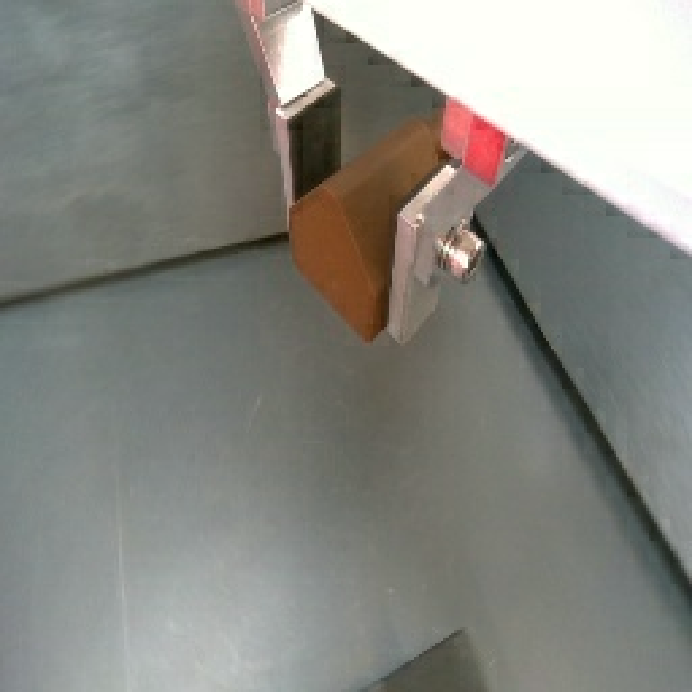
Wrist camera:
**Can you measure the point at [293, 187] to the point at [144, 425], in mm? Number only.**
142

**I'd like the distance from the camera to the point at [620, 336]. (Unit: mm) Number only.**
231

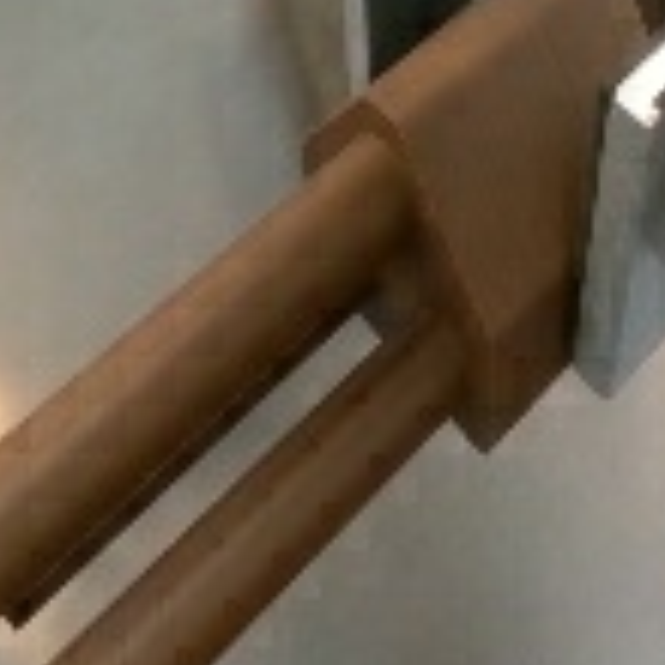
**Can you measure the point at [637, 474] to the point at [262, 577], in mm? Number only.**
151

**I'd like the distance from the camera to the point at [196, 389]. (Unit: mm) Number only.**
109

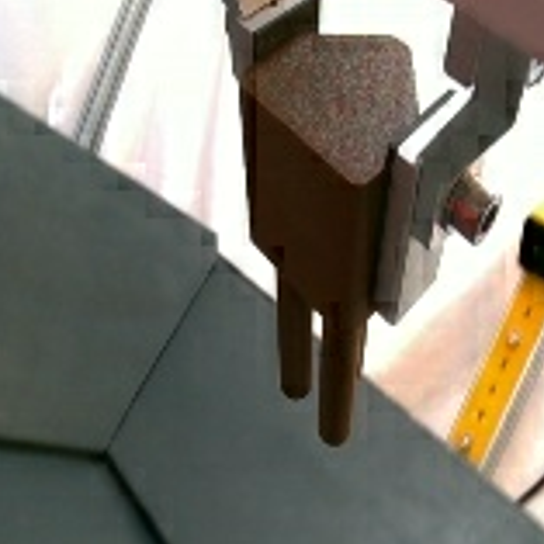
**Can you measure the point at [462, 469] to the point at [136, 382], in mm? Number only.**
284

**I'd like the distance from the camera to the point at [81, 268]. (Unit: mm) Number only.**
467

